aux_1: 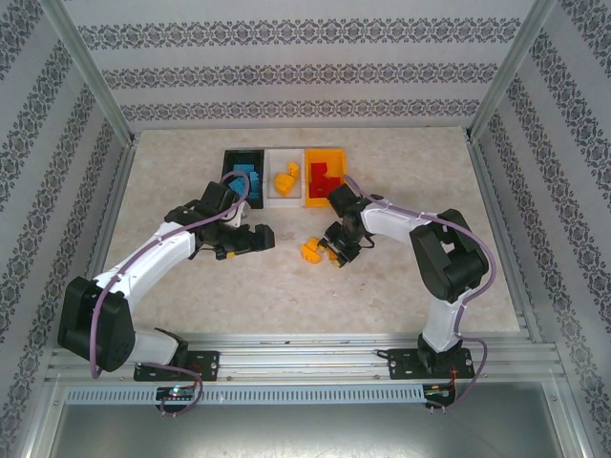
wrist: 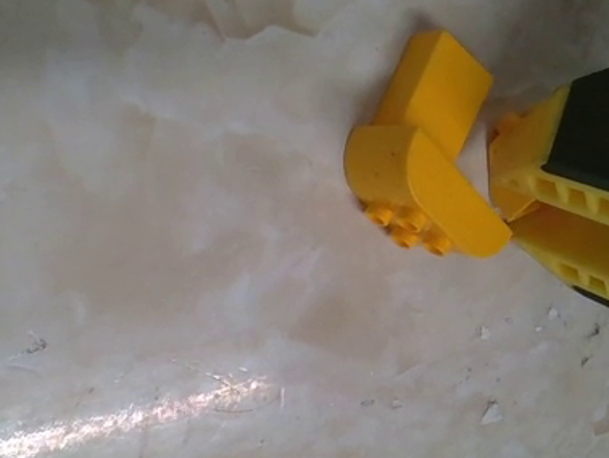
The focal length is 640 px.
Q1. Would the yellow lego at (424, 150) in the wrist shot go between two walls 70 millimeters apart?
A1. Yes

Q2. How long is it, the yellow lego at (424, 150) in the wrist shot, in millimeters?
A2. 59

